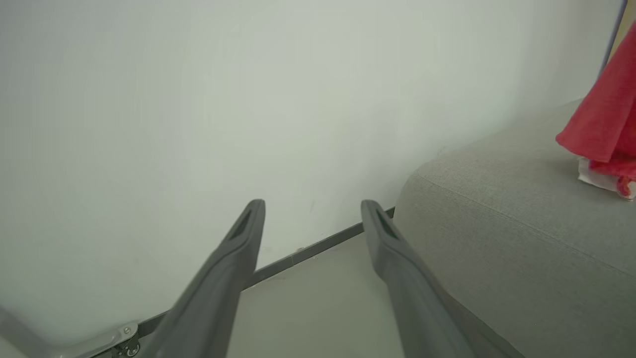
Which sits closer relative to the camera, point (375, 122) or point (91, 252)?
point (91, 252)

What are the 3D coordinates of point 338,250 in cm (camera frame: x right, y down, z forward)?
(7.6, 26.8, 85.3)

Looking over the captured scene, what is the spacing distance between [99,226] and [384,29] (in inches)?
33.22

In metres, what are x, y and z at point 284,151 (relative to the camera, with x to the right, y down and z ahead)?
(-0.085, -0.059, 0.667)

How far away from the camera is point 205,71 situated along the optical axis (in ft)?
1.696

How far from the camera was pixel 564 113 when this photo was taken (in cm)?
69.1

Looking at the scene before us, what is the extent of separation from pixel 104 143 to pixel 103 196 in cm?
11.6

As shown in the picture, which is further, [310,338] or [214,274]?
[310,338]

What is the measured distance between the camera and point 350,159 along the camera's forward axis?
77.5 centimetres

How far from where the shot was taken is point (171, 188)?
570 millimetres

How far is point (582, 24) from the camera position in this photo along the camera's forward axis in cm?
109.5

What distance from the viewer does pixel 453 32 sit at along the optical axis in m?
0.759

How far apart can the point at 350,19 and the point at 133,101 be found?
20.73 inches

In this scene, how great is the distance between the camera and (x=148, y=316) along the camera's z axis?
0.653m

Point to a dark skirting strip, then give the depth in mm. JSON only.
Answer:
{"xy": [308, 251], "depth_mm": 832}

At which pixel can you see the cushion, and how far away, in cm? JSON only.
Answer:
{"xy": [496, 224], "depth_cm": 41.4}

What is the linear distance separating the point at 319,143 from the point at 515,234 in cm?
48.1

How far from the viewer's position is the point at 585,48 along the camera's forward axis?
3.895 ft

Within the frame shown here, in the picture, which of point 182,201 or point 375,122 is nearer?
point 182,201
